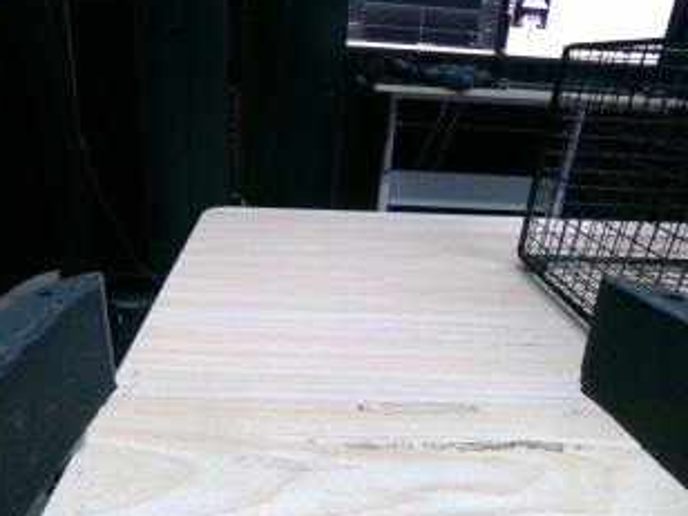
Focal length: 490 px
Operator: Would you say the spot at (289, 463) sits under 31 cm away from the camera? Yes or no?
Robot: Yes
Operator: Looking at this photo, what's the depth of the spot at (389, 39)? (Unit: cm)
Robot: About 180.8 cm
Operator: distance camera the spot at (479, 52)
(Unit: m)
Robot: About 1.862 m
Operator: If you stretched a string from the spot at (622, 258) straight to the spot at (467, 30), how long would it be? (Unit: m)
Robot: About 1.642 m
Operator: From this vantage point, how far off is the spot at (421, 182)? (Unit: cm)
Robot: About 206.3 cm
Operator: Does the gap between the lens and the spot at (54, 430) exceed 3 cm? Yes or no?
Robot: Yes
